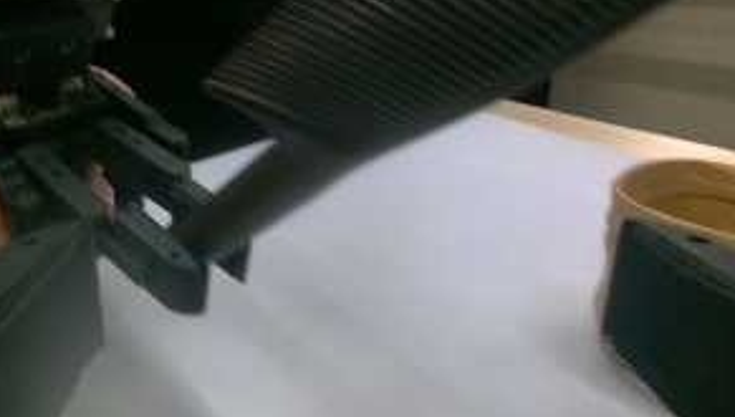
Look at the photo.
> So how far away from us is the point at (438, 109) in this picture?
(A) 6.2 cm (B) 10.8 cm (C) 19.1 cm (D) 3.5 cm
(B)
> Guess how far the tan pot @ (703, 205) is from the lens.
(A) 47.7 cm (B) 25.7 cm
(B)
> Looking at this photo, what's the depth of the point at (316, 46)?
(A) 6.4 cm (B) 10.9 cm
(B)
> Along the viewing direction, how far away is the point at (615, 120)?
(A) 86.3 cm (B) 167.7 cm
(B)
